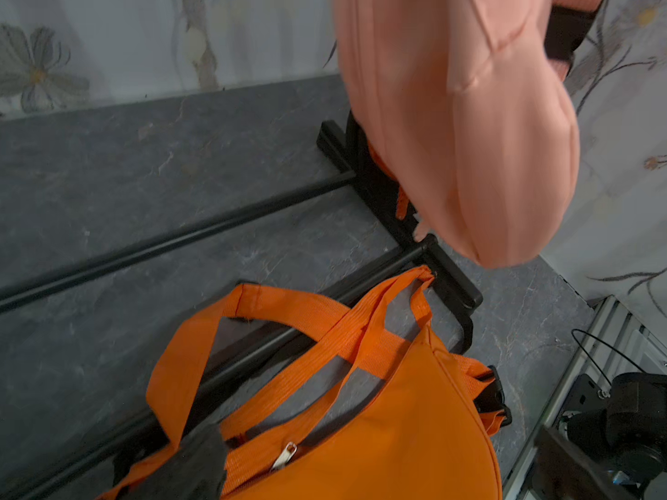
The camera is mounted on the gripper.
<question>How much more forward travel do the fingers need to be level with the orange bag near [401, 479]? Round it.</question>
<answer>Around 11 cm</answer>
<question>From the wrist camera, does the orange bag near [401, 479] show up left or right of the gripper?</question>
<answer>Right</answer>
